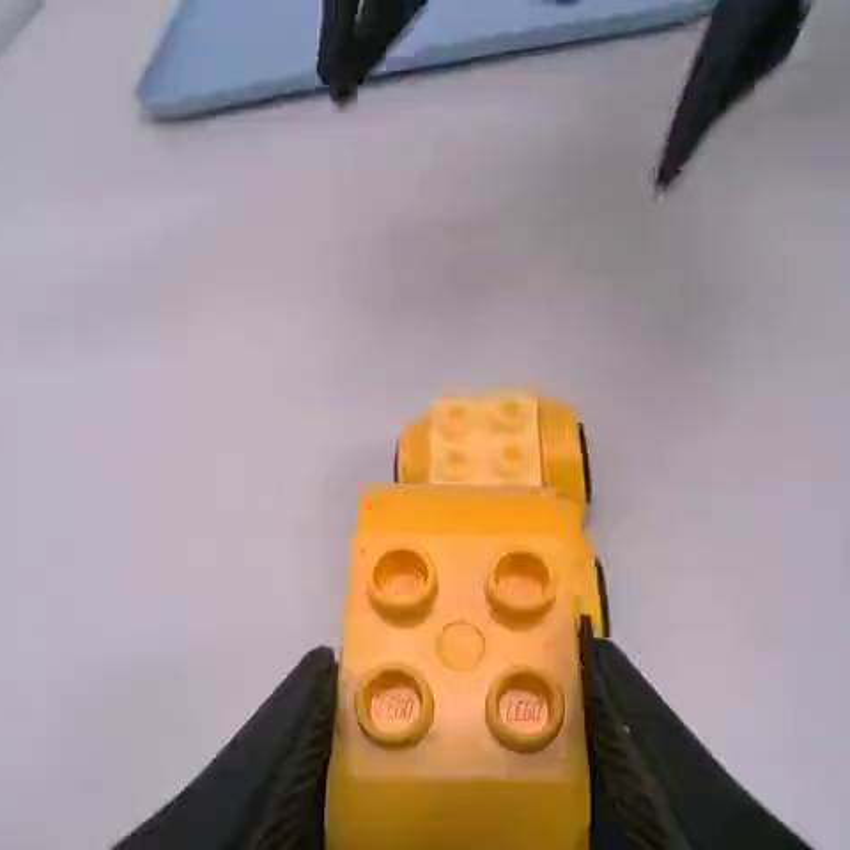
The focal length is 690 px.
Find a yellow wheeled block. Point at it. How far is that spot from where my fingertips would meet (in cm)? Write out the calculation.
Where the fingertips would meet: at (461, 682), depth ≈ 9.5 cm
Yellow wheeled block: at (461, 751), depth ≈ 8.1 cm
Ahead = object depth - fingertip depth = 8.1 - 9.5 = -1.4 cm
Right of the fingertips ≈ 0.0 cm
Down from the fingertips ≈ 0.3 cm
Distance = √(ahead² + right² + down²) = √((-1.4)² + 0.0² + 0.3²) = 1.4 cm
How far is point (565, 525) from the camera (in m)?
0.099
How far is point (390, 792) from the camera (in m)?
0.080
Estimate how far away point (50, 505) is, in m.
0.261
